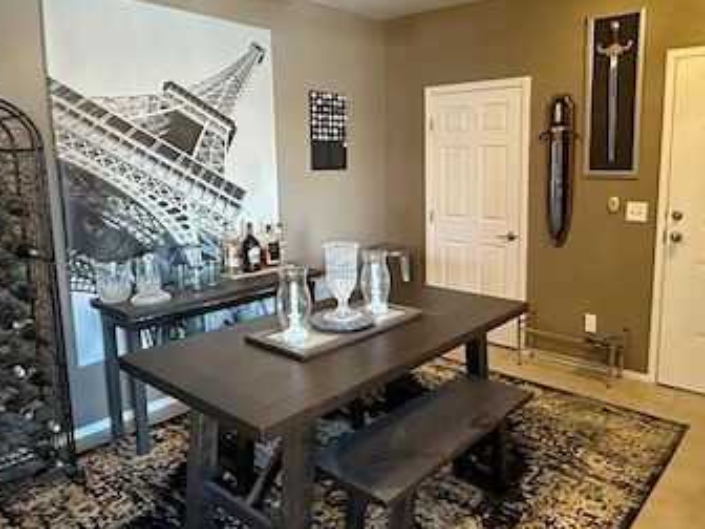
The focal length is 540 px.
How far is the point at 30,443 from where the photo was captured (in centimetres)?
264

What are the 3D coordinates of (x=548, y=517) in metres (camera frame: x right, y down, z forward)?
(0.81, 1.02, 2.19)

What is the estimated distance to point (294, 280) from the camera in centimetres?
206

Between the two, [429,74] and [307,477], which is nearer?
[307,477]

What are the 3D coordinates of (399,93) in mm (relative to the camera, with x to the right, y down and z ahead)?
(415, -1421, 4321)

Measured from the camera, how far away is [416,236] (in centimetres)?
447

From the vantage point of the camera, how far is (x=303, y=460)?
1.77 meters

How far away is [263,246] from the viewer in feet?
11.5

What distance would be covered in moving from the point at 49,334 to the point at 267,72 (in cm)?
198

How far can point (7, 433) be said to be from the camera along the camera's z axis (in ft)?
8.45

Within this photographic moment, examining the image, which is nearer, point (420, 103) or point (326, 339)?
point (326, 339)

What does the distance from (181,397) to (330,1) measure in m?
3.11

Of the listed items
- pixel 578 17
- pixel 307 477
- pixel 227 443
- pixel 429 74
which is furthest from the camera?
pixel 429 74

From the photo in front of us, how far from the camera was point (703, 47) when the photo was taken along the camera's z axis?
279 centimetres

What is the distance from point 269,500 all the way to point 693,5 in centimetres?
338

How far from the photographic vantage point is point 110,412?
295 centimetres

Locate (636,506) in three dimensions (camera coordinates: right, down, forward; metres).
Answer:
(1.20, 1.01, 2.21)

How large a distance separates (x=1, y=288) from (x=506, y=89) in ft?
10.4

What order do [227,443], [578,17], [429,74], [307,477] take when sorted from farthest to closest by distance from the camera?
[429,74], [578,17], [227,443], [307,477]

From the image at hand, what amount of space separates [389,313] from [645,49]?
2294mm

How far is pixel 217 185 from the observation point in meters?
3.38

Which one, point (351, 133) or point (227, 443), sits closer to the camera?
point (227, 443)

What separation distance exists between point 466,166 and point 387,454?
261 centimetres
